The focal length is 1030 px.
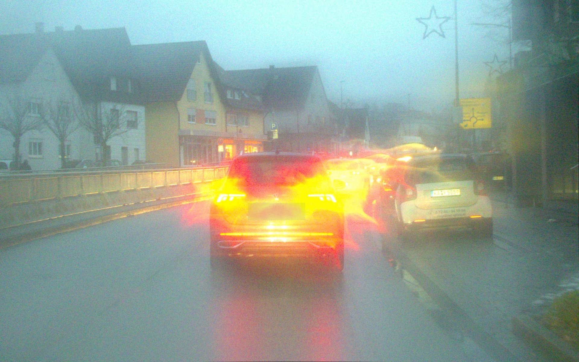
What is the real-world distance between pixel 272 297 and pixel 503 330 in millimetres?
4247

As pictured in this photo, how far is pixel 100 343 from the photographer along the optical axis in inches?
333

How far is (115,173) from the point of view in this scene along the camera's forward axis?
96.6ft

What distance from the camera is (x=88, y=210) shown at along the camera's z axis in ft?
85.7

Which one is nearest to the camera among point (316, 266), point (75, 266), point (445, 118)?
point (316, 266)

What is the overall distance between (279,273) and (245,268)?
435mm

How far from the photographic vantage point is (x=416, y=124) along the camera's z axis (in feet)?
163

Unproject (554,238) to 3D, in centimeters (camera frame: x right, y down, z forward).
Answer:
(448, 102, 1731)

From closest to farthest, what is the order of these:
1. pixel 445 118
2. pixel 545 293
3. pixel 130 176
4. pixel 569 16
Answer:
pixel 569 16 → pixel 545 293 → pixel 130 176 → pixel 445 118

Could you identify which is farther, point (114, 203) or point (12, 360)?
point (114, 203)

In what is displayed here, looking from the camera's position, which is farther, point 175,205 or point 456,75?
point 456,75

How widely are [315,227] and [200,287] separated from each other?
1.64 metres

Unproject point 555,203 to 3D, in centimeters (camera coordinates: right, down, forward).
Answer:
(609, 58, 2351)

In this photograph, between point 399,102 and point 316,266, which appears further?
point 399,102

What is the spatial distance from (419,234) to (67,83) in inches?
2335

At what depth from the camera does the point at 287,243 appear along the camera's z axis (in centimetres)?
1292

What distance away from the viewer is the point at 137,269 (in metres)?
14.2

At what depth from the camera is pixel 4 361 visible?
775cm

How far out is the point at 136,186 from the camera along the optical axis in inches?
1253

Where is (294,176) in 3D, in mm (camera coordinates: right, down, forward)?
(84, -15, 13007)

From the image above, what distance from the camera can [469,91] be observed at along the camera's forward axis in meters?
49.5

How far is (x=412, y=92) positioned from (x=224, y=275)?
37921 mm

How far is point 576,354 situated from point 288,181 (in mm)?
6092
